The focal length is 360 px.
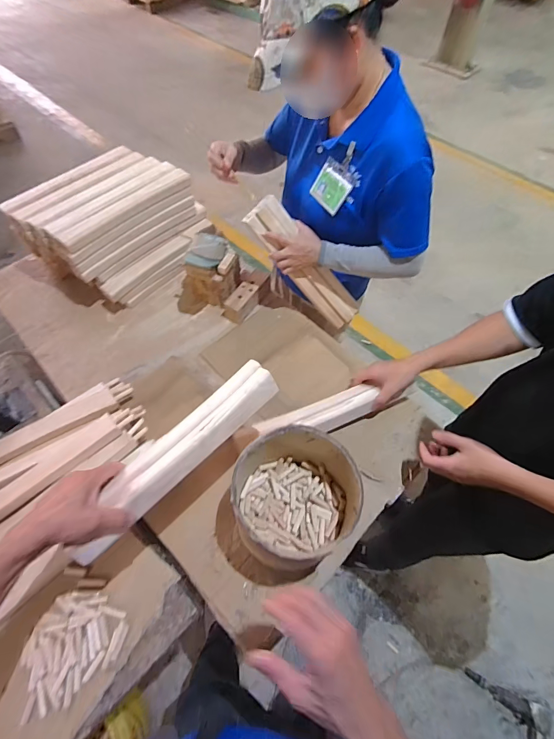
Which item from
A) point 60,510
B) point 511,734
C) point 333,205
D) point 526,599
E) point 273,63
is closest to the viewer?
point 60,510

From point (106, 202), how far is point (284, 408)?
66.4 cm

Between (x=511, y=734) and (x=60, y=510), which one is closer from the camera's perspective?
(x=60, y=510)

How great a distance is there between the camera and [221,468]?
76.4cm

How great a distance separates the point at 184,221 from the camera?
1016 mm

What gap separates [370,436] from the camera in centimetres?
81.0

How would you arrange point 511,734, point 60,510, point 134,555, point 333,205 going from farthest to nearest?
point 511,734 > point 333,205 > point 134,555 > point 60,510

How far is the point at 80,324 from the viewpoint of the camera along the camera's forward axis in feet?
3.14

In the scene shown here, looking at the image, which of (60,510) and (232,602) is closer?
(60,510)

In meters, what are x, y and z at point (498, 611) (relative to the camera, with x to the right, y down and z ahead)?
(0.772, 0.842, 1.264)

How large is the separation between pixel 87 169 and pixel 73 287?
30.8 cm

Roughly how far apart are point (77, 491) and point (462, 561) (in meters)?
1.40

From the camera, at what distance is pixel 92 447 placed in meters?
0.70

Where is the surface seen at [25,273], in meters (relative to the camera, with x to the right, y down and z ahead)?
(-0.723, -0.277, 1.044)

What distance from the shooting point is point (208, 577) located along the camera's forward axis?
2.187 ft

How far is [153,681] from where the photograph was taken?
116.5cm

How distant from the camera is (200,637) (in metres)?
1.21

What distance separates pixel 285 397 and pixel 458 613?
42.34 inches

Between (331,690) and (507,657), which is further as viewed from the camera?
(507,657)

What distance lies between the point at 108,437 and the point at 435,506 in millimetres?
776

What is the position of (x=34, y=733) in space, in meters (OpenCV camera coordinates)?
(-0.364, 0.547, 0.545)

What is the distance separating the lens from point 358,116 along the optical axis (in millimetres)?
702

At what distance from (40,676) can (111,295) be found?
769 millimetres
